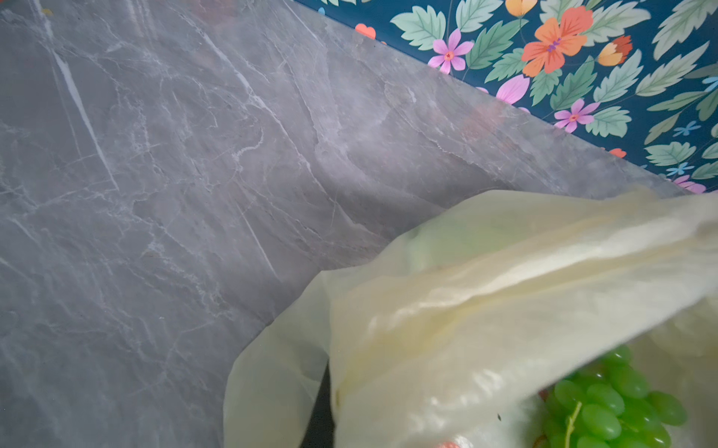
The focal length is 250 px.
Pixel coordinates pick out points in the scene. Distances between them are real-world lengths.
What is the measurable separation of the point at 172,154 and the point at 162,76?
0.082m

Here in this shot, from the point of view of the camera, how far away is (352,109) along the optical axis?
281 mm

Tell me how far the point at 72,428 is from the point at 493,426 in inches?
10.19

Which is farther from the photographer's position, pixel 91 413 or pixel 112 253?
pixel 112 253

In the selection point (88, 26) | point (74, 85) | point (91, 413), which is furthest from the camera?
point (88, 26)

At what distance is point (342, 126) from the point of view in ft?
0.875

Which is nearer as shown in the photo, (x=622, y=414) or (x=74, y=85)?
(x=622, y=414)

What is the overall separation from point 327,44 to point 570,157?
1.286 ft

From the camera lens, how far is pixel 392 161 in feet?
0.875

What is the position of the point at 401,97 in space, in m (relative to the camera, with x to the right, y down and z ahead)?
(0.071, -0.152, 0.318)

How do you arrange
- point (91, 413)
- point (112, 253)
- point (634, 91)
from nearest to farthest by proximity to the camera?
point (91, 413)
point (112, 253)
point (634, 91)

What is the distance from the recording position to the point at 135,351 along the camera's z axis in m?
0.145

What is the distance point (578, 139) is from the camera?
1.370 feet

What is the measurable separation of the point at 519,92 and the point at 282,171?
42.2 cm

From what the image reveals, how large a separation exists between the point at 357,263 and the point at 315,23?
306mm

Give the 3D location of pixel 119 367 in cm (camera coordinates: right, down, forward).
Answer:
(-12.7, 7.5, 14.1)

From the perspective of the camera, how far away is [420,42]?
378 mm

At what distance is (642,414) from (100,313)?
0.346m

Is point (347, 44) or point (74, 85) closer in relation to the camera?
point (74, 85)

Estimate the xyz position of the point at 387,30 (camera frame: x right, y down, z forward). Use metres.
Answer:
(0.063, -0.273, 0.374)

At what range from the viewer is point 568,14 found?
32.7 cm

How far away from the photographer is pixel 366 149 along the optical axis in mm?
263

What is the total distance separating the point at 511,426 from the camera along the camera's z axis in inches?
7.49
